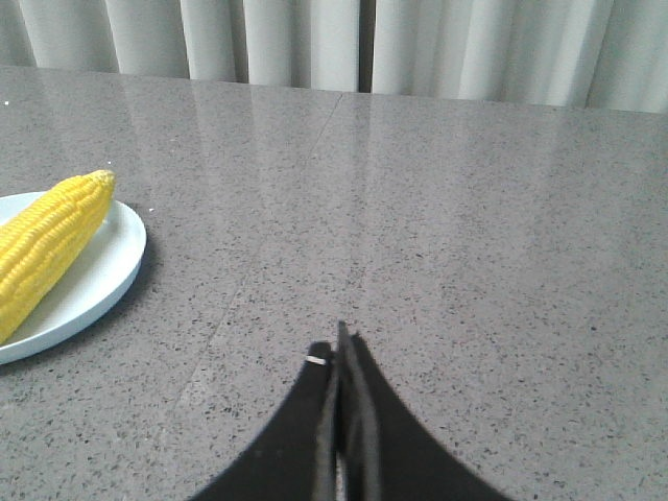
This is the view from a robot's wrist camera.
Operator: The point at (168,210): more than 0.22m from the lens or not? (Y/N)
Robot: Y
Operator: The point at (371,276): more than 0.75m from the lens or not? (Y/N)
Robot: N
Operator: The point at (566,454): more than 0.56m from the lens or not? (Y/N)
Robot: N
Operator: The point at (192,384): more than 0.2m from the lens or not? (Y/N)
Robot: Y
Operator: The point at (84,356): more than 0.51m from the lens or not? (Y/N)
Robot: N
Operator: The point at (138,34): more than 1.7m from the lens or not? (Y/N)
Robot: N
